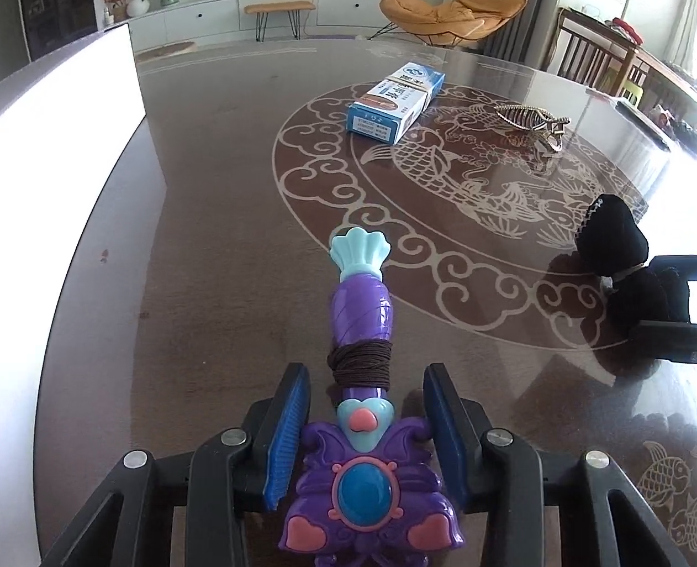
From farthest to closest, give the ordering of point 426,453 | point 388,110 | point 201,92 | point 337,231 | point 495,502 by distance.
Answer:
point 201,92 → point 388,110 → point 337,231 → point 426,453 → point 495,502

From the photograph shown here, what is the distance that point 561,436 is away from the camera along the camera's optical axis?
12.2 centimetres

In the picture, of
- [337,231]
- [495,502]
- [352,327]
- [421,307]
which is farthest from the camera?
[337,231]

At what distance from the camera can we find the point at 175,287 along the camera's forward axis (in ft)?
0.511

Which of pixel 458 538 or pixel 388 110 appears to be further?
pixel 388 110

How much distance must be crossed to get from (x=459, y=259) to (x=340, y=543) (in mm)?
149

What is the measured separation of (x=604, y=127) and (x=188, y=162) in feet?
1.818

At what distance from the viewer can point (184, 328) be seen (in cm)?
14.3

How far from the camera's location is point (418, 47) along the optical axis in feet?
1.478

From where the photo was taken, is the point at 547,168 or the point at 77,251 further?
the point at 547,168

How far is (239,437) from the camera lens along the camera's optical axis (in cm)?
7.8

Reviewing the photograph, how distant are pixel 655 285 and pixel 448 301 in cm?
12.4

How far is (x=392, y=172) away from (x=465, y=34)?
6.213 ft

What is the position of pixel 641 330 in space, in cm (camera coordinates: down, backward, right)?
(2.6, -13.5, 16.1)

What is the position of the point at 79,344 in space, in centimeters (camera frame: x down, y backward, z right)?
(3.0, -13.1, -13.6)

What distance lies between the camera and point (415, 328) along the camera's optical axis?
5.99 inches

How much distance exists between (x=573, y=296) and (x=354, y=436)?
155 mm

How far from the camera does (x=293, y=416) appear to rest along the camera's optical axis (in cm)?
9.9

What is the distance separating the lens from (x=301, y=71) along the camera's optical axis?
0.336m

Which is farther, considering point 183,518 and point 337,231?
point 337,231

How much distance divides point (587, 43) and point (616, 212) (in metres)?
2.386

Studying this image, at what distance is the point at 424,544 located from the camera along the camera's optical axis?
0.070m

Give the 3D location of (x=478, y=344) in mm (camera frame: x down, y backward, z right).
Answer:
(28, -149, 60)
